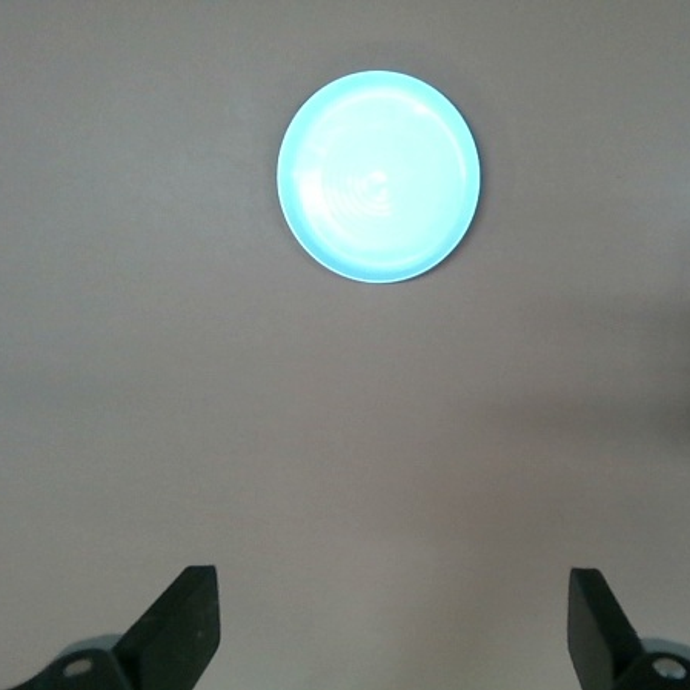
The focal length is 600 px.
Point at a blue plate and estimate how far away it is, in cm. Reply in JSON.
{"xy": [380, 162], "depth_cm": 54.7}
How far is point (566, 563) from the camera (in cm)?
63.4
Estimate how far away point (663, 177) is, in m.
0.546
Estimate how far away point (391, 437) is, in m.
0.612
